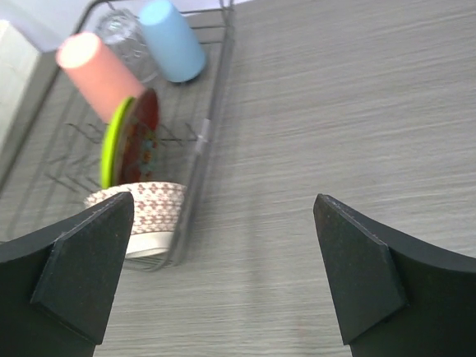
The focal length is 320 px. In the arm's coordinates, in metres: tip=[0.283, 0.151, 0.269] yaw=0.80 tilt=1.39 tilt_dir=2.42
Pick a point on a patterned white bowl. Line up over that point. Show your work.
Patterned white bowl: at (158, 201)
Where the gripper would land: (289, 285)
Error right in the image ~ -0.109 m
Error up in the image ~ 0.067 m
Image right, in the arm's axes = (cos(yaw), sin(yaw)) = (cos(0.80), sin(0.80)) = (0.697, 0.717)
Image up, in the arm's axes = (-sin(yaw), cos(yaw)) = (-0.717, 0.697)
Move = error right * image right + error up * image up = -0.109 * (0.697, 0.717) + 0.067 * (-0.717, 0.697) = (-0.124, -0.031) m
Goal = tip + move = (0.283, 0.151) + (-0.124, -0.031) = (0.159, 0.120) m
Distance to move = sqrt((-0.124)**2 + (-0.031)**2) = 0.128 m
Lined up to begin with (within 0.02 m)? 0.128 >= 0.02, so no
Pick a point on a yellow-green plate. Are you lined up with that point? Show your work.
Yellow-green plate: at (113, 133)
Where the gripper would land: (289, 285)
Error right in the image ~ -0.158 m
Error up in the image ~ 0.139 m
Image right, in the arm's axes = (cos(yaw), sin(yaw)) = (cos(0.80), sin(0.80)) = (0.697, 0.717)
Image up, in the arm's axes = (-sin(yaw), cos(yaw)) = (-0.717, 0.697)
Move = error right * image right + error up * image up = -0.158 * (0.697, 0.717) + 0.139 * (-0.717, 0.697) = (-0.210, -0.016) m
Goal = tip + move = (0.283, 0.151) + (-0.210, -0.016) = (0.073, 0.135) m
Distance to move = sqrt((-0.210)**2 + (-0.016)**2) = 0.211 m
Lined up (within 0.02 m)? 0.211 >= 0.02, so no
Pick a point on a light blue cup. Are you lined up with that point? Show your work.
Light blue cup: at (174, 47)
Where the gripper would land: (289, 285)
Error right in the image ~ -0.123 m
Error up in the image ~ 0.315 m
Image right, in the arm's axes = (cos(yaw), sin(yaw)) = (cos(0.80), sin(0.80)) = (0.697, 0.717)
Image up, in the arm's axes = (-sin(yaw), cos(yaw)) = (-0.717, 0.697)
Move = error right * image right + error up * image up = -0.123 * (0.697, 0.717) + 0.315 * (-0.717, 0.697) = (-0.312, 0.131) m
Goal = tip + move = (0.283, 0.151) + (-0.312, 0.131) = (-0.029, 0.282) m
Distance to move = sqrt((-0.312)**2 + 0.131**2) = 0.338 m
Lined up (within 0.02 m)? 0.338 >= 0.02, so no
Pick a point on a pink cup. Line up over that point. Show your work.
Pink cup: at (103, 80)
Where the gripper would land: (289, 285)
Error right in the image ~ -0.206 m
Error up in the image ~ 0.246 m
Image right, in the arm's axes = (cos(yaw), sin(yaw)) = (cos(0.80), sin(0.80)) = (0.697, 0.717)
Image up, in the arm's axes = (-sin(yaw), cos(yaw)) = (-0.717, 0.697)
Move = error right * image right + error up * image up = -0.206 * (0.697, 0.717) + 0.246 * (-0.717, 0.697) = (-0.320, 0.024) m
Goal = tip + move = (0.283, 0.151) + (-0.320, 0.024) = (-0.037, 0.175) m
Distance to move = sqrt((-0.320)**2 + 0.024**2) = 0.321 m
Lined up to begin with (within 0.02 m)? 0.321 >= 0.02, so no
